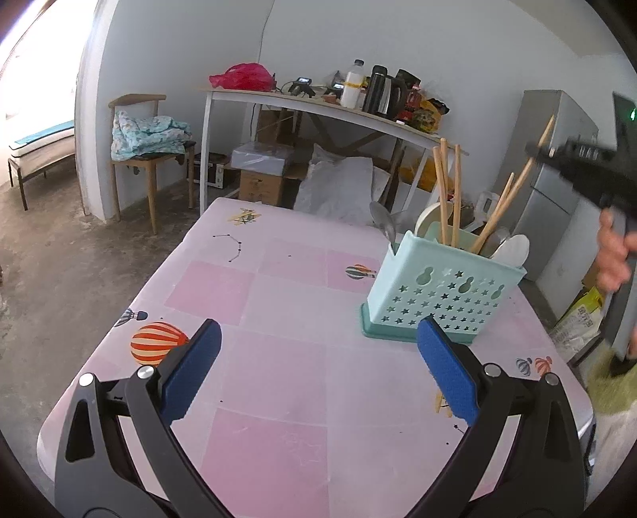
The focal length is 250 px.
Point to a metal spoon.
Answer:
(382, 224)

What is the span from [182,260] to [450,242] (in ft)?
1.143

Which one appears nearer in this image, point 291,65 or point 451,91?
point 451,91

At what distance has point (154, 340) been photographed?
7.92 inches

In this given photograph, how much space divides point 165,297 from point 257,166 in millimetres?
1034

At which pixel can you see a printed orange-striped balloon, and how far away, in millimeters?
[157,342], 201 millimeters

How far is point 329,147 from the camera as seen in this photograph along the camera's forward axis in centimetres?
175.1

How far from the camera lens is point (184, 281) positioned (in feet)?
0.917

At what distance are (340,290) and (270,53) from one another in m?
2.438

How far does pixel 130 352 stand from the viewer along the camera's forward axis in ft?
0.584

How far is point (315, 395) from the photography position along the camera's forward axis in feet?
0.675

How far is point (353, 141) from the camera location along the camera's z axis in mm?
1752

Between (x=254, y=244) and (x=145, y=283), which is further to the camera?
(x=145, y=283)

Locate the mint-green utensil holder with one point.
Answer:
(442, 295)

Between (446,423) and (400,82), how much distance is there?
1.133 m

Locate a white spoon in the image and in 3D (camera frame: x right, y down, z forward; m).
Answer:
(513,248), at (0.218, -0.006, 0.212)

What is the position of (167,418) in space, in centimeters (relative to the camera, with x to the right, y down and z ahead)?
(-4.8, 5.2, 5.2)

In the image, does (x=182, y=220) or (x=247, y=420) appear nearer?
(x=247, y=420)

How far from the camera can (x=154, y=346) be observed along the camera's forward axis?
19.6cm

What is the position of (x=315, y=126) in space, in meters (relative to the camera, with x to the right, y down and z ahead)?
(-0.042, -1.039, 1.811)

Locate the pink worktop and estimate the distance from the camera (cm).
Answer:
(278, 302), 29.6 cm

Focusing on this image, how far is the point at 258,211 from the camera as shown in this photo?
18.37 inches
